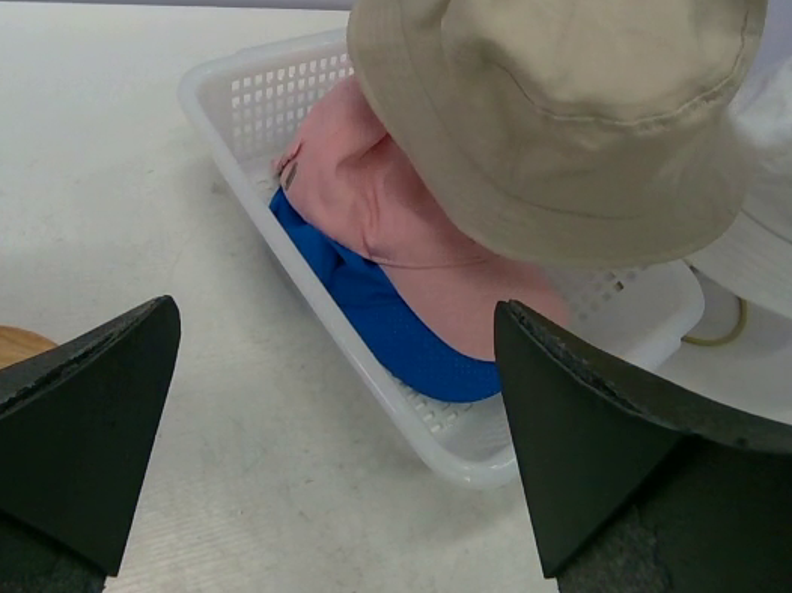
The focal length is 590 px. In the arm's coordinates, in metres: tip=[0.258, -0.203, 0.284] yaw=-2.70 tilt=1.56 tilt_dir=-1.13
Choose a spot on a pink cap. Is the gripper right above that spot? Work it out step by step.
Pink cap: pixel (347, 175)
Where the gripper would land: (237, 539)
Offset right in the image ≈ 0.037 m
Offset up in the image ≈ 0.221 m
Image right, in the arm's axes = (cos(yaw), sin(yaw)) = (cos(-2.70), sin(-2.70)) = (-0.904, -0.427)
Image up, in the arm's axes = (-sin(yaw), cos(yaw)) = (0.427, -0.904)
Move = offset right * image right + offset up * image up = 0.037 * (-0.904, -0.427) + 0.221 * (0.427, -0.904) = (0.061, -0.216) m
Target = tip + move = (0.258, -0.203) + (0.061, -0.216) = (0.319, -0.419) m
Length of the move = sqrt(0.061^2 + (-0.216)^2) = 0.224 m
Lined up (within 0.02 m)? 0.224 >= 0.02, so no
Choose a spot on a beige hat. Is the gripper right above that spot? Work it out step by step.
Beige hat: pixel (553, 47)
Where the gripper would land: (237, 539)
Offset right in the image ≈ 0.089 m
Offset up in the image ≈ 0.146 m
Image right, in the arm's axes = (cos(yaw), sin(yaw)) = (cos(-2.70), sin(-2.70)) = (-0.904, -0.427)
Image up, in the arm's axes = (-sin(yaw), cos(yaw)) = (0.427, -0.904)
Move = offset right * image right + offset up * image up = 0.089 * (-0.904, -0.427) + 0.146 * (0.427, -0.904) = (-0.018, -0.170) m
Target = tip + move = (0.258, -0.203) + (-0.018, -0.170) = (0.240, -0.373) m
Length of the move = sqrt((-0.018)^2 + (-0.170)^2) = 0.171 m
Lined up (within 0.02 m)? 0.171 >= 0.02, so no
